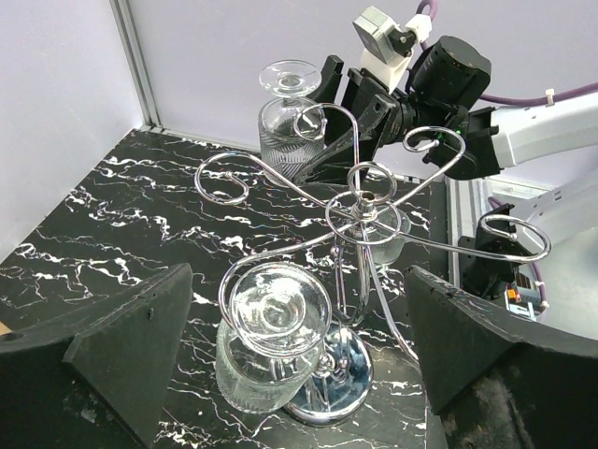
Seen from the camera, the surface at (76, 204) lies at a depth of 69.7 cm.
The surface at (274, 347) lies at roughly 18.9 cm from the camera.
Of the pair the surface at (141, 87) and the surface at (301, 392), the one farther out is the surface at (141, 87).
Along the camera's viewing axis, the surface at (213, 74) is 80.0 cm out.
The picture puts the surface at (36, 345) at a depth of 6.7 cm.
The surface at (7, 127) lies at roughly 56.3 cm from the camera.
